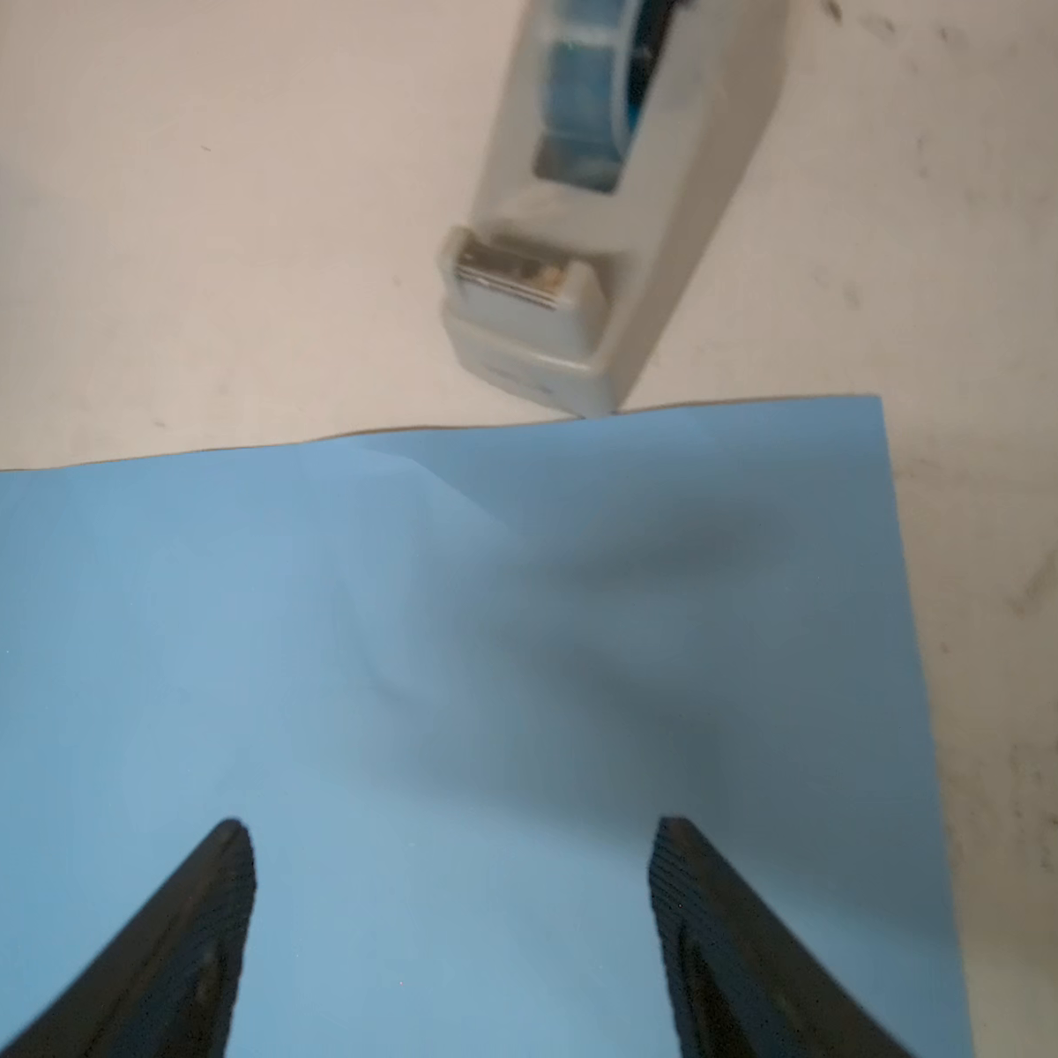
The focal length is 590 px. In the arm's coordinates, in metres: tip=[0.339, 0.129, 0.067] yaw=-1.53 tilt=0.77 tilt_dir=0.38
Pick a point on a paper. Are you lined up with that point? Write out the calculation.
Paper: at (447, 651)
Going straight down, the gripper lands at: (518, 787)
Gap right in the image ≈ -0.018 m
Gap up in the image ≈ 0.031 m
Image right, in the arm's axes = (cos(yaw), sin(yaw)) = (cos(-1.53), sin(-1.53)) = (0.041, -0.999)
Image up, in the arm's axes = (-sin(yaw), cos(yaw)) = (0.999, 0.041)
Move = gap right × image right + gap up × image up = -0.018 × (0.041, -0.999) + 0.031 × (0.999, 0.041) = (0.030, 0.019) m
Goal = tip + move = (0.339, 0.129) + (0.030, 0.019) = (0.369, 0.148) m
Length of the move = √(0.030² + 0.019²) = 0.036 m
Lined up (within 0.02 m)? 0.036 ≥ 0.02, so no
